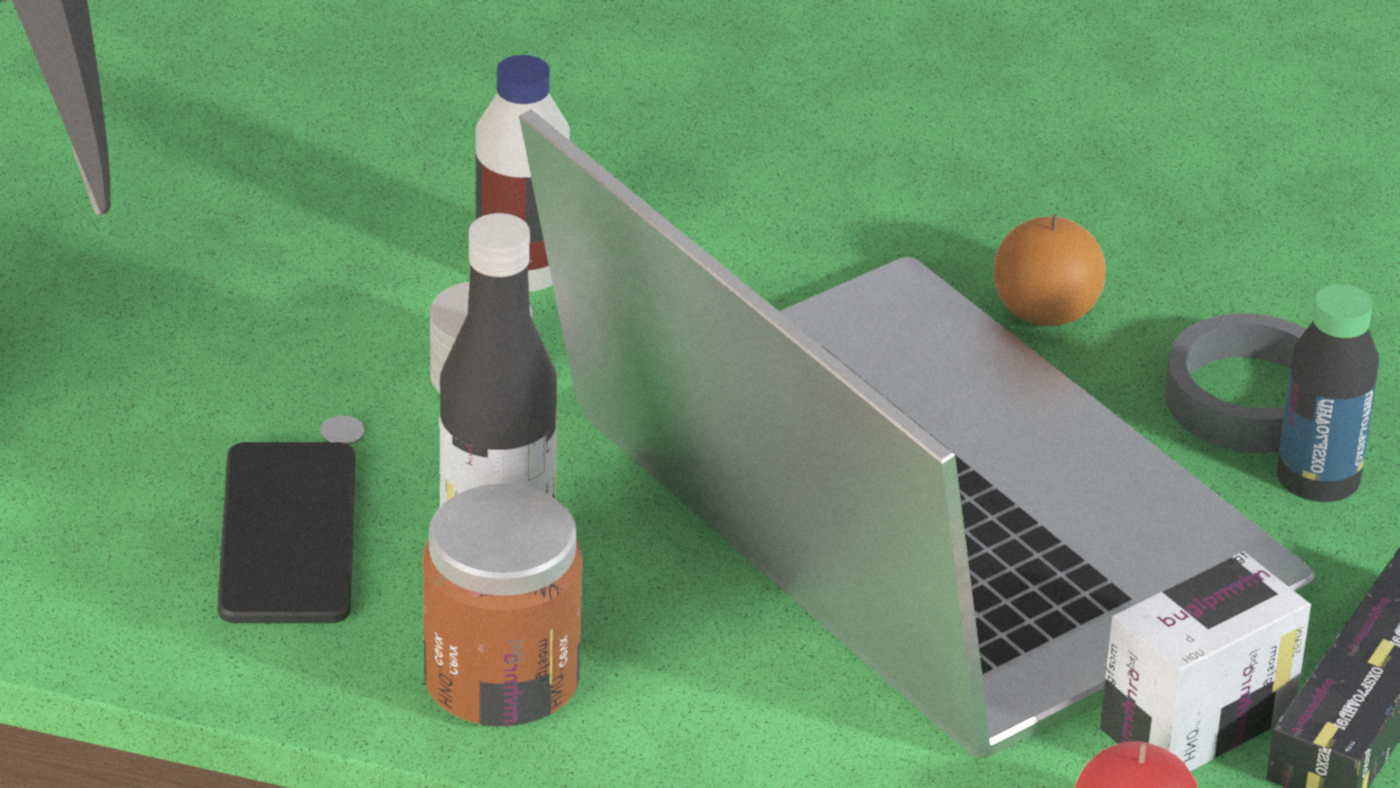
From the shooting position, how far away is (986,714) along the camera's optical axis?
2350 mm

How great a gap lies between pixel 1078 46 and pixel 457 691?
28.53 inches

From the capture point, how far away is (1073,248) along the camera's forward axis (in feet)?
8.61

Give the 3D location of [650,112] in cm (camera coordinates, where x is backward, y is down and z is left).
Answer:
(-281.2, -16.9, 3.0)

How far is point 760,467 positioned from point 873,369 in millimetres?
214

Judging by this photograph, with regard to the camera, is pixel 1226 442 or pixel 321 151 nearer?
pixel 1226 442

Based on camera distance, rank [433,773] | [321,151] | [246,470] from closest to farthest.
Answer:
1. [433,773]
2. [246,470]
3. [321,151]

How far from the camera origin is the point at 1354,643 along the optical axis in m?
2.40

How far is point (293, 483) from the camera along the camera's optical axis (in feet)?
8.25

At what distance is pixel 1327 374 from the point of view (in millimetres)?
2491

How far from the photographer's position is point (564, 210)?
2.44 metres

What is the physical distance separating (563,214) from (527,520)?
0.19 meters

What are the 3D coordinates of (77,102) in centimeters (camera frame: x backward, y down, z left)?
(-207.6, -13.0, 27.7)

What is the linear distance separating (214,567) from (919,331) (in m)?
0.43

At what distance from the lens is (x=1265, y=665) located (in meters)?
2.36

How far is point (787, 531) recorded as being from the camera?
2421mm
